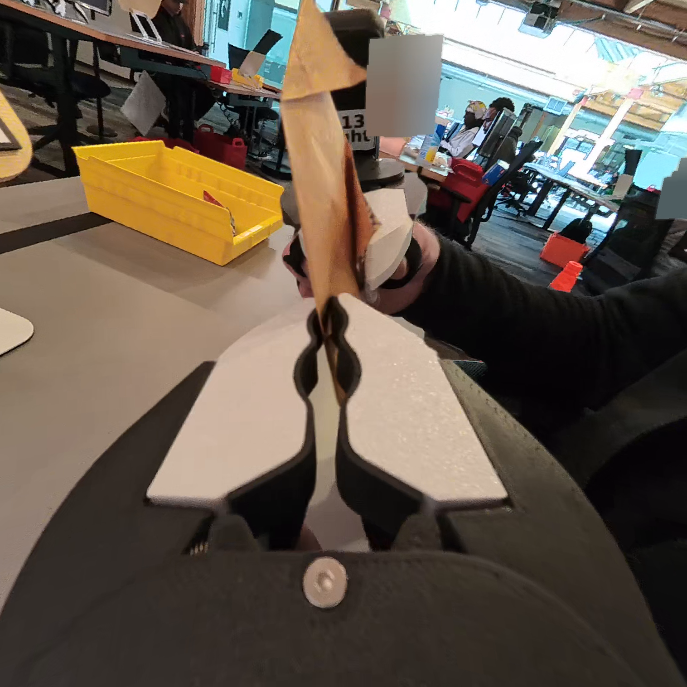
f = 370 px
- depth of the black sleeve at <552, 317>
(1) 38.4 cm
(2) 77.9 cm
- 1
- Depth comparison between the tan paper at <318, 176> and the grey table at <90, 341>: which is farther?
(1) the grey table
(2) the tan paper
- 1
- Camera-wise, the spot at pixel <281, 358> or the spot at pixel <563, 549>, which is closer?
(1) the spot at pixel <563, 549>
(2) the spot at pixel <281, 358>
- 1
